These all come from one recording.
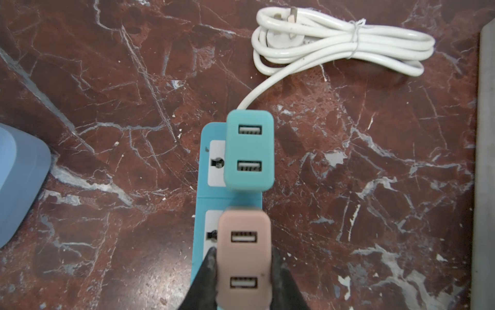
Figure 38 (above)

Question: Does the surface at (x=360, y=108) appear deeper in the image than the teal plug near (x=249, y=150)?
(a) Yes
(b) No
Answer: (a)

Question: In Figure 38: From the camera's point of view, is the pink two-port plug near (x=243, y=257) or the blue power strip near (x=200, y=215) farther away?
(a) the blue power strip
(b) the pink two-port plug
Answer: (a)

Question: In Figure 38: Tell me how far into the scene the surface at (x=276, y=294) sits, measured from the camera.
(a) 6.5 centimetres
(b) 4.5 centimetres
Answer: (a)

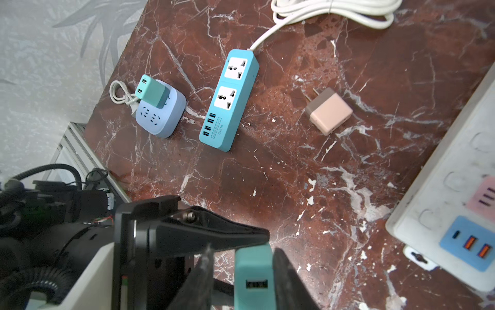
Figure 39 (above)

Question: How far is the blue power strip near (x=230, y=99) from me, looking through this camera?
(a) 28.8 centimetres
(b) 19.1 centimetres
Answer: (a)

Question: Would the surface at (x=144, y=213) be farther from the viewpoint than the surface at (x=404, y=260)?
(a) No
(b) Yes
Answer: (a)

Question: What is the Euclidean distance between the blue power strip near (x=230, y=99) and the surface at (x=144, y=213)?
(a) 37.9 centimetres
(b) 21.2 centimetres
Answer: (b)

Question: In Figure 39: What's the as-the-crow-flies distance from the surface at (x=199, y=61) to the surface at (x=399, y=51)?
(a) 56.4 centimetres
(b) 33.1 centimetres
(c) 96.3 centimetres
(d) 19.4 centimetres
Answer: (b)

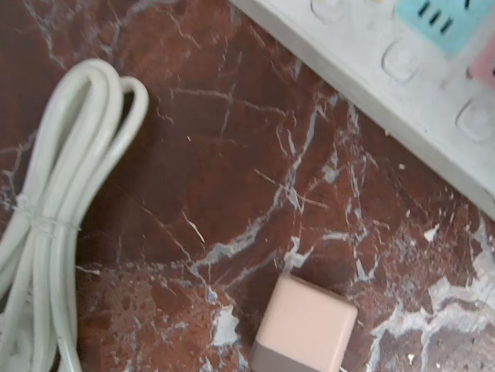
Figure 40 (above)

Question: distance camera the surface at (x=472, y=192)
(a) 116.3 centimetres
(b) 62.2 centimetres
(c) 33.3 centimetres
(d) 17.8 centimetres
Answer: (d)

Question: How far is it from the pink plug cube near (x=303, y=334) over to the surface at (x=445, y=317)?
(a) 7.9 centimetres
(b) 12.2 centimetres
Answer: (a)

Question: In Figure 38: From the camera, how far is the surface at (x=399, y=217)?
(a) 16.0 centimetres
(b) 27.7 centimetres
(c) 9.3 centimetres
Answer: (a)

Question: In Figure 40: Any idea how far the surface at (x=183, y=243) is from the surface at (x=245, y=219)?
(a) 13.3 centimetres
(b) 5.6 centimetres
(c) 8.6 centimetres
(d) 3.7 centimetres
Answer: (d)

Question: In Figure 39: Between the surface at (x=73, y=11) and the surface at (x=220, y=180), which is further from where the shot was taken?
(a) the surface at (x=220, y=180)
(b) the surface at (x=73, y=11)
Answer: (b)

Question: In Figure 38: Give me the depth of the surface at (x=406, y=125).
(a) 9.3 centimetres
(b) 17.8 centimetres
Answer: (b)

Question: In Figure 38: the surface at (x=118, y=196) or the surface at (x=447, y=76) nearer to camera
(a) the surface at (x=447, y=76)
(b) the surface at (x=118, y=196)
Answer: (b)

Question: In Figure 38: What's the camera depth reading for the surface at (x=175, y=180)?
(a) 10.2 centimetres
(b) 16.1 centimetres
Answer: (b)

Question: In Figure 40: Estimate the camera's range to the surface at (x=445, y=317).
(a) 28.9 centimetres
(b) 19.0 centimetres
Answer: (b)

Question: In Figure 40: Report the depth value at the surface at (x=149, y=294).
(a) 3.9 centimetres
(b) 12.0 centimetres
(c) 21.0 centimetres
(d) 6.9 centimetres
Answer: (c)

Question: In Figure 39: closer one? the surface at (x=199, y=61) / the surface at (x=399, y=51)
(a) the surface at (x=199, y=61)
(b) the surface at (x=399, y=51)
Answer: (b)

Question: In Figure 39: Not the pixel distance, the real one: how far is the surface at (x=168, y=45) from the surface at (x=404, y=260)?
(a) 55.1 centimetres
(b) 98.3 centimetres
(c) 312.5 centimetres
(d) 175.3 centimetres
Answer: (a)

